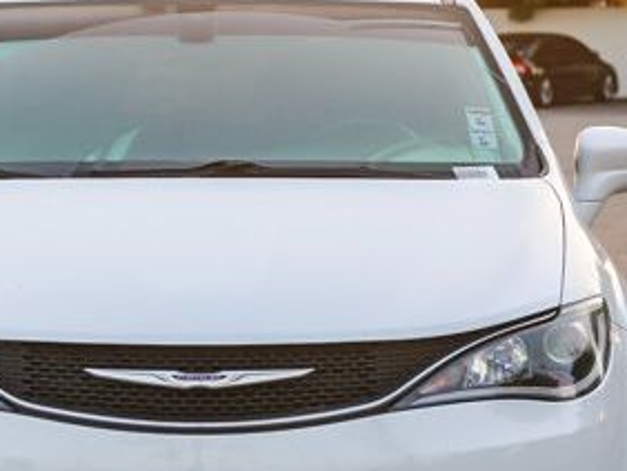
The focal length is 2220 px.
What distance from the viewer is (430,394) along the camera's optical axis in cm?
440

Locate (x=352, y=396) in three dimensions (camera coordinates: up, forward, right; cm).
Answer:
(-32, 437, 8)

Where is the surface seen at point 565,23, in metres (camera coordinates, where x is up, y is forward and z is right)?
(4.71, 49.87, 5.59)

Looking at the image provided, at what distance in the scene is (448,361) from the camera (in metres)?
4.44

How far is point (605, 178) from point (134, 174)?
1298mm

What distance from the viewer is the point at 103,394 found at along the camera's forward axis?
4.32 m

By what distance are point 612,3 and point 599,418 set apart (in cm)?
4794

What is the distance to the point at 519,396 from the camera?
14.6ft

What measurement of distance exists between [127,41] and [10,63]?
0.33 m

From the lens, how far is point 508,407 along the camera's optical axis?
4.44 metres

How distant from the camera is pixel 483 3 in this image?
49335 millimetres

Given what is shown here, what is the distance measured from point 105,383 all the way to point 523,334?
0.87 metres

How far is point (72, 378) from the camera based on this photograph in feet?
14.2

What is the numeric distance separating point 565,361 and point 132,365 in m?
0.90

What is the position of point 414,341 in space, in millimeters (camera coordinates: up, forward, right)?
(-210, 4421, 201)

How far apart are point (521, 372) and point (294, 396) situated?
1.58ft

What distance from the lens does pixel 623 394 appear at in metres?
4.59

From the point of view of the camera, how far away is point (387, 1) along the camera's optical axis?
622 centimetres
